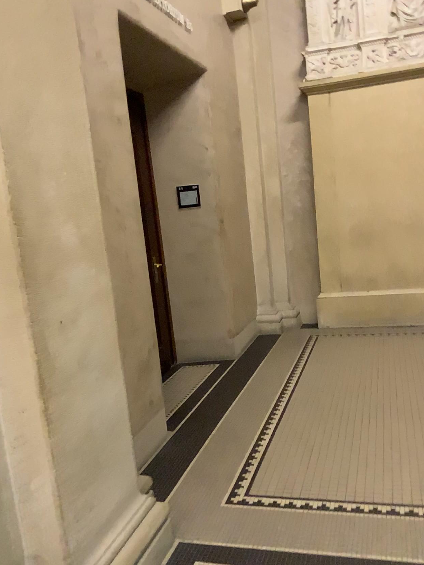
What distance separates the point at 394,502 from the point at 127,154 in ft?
8.01

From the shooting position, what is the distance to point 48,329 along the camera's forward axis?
5.97 ft

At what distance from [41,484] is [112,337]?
64 cm

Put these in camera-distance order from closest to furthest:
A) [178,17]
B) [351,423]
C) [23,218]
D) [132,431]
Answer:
[23,218] → [132,431] → [351,423] → [178,17]

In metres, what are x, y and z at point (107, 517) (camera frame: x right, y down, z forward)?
(-0.41, 0.92, 2.11)

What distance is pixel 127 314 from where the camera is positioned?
3.14 meters

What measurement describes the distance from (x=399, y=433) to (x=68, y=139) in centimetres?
252

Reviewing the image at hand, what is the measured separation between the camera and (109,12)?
317 centimetres

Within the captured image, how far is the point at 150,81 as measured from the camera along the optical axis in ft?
15.2

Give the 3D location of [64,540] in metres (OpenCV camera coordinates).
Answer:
(-0.51, 0.88, 1.85)

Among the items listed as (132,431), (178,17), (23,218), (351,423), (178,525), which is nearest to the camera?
(23,218)

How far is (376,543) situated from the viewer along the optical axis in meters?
2.25

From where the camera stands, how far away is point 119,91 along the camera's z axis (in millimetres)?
3257

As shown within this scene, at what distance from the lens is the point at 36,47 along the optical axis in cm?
184

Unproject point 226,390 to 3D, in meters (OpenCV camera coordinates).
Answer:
(0.12, 0.87, 4.33)

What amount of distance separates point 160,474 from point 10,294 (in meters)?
1.70

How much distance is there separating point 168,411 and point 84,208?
2.22 m

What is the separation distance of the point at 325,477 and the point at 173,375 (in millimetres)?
2190

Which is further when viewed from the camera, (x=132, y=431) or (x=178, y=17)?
(x=178, y=17)

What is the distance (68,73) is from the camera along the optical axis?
80.2 inches

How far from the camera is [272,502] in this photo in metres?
2.66

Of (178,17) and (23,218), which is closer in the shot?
(23,218)
